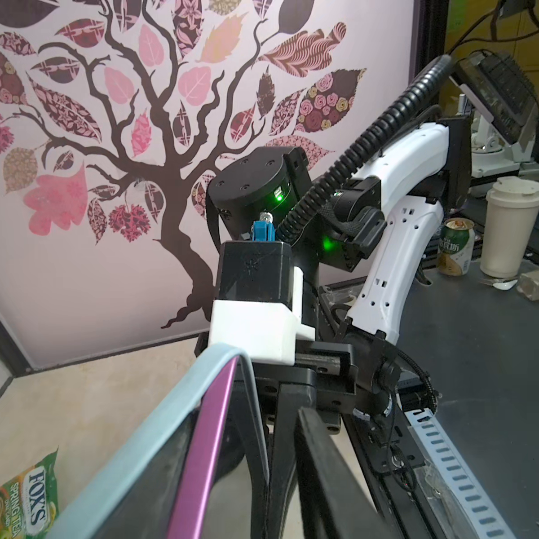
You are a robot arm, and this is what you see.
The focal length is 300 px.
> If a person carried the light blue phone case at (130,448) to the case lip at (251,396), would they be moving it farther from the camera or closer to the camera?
Farther
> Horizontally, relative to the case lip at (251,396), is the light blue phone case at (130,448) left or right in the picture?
Left
